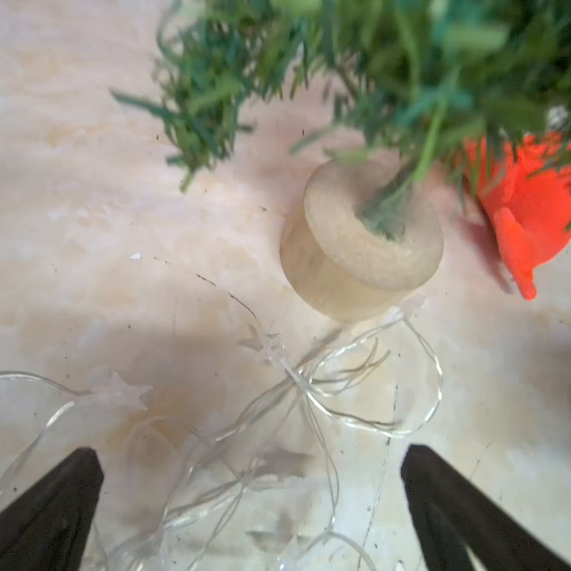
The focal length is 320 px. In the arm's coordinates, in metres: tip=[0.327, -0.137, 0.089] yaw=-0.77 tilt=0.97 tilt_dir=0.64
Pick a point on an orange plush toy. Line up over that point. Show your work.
Orange plush toy: pixel (532, 205)
Where the gripper would land: (215, 462)
Offset right in the picture ≈ 0.239 m
Offset up in the picture ≈ 0.167 m
Picture right, in the arm's axes = (cos(yaw), sin(yaw)) = (cos(-0.77), sin(-0.77)) = (0.718, -0.696)
Picture up, in the arm's axes = (-sin(yaw), cos(yaw)) = (0.696, 0.718)
Move = offset right × picture right + offset up × picture up = 0.239 × (0.718, -0.696) + 0.167 × (0.696, 0.718) = (0.288, -0.046) m
New position = tip + move = (0.327, -0.137) + (0.288, -0.046) = (0.615, -0.183) m
Length of the move = √(0.288² + (-0.046)²) = 0.292 m
Already lined up (within 0.02 m)? 0.292 ≥ 0.02, so no
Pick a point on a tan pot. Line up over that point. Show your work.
Tan pot: pixel (351, 272)
Where the gripper would land: (215, 462)
Offset right in the picture ≈ 0.066 m
Offset up in the picture ≈ 0.088 m
Picture right, in the arm's axes = (cos(yaw), sin(yaw)) = (cos(-0.77), sin(-0.77)) = (0.718, -0.696)
Picture up, in the arm's axes = (-sin(yaw), cos(yaw)) = (0.696, 0.718)
Move = offset right × picture right + offset up × picture up = 0.066 × (0.718, -0.696) + 0.088 × (0.696, 0.718) = (0.109, 0.017) m
New position = tip + move = (0.327, -0.137) + (0.109, 0.017) = (0.436, -0.120) m
Length of the move = √(0.109² + 0.017²) = 0.110 m
Already lined up (within 0.02 m)? 0.110 ≥ 0.02, so no
